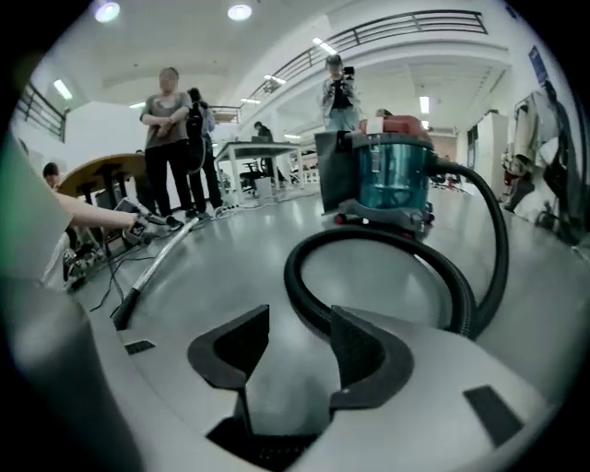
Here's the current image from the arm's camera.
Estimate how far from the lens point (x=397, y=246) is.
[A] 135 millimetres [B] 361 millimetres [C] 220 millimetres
[B] 361 millimetres
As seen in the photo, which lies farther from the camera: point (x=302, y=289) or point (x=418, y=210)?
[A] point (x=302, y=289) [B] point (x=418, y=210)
[B] point (x=418, y=210)
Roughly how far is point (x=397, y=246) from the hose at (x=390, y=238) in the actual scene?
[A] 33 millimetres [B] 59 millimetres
[A] 33 millimetres
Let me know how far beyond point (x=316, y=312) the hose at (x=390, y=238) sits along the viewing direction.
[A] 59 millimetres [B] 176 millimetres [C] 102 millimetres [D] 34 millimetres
[B] 176 millimetres
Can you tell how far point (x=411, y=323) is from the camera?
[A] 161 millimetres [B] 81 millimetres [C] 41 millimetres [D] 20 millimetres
[A] 161 millimetres
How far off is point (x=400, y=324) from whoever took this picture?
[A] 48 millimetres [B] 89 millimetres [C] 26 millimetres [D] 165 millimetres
[D] 165 millimetres
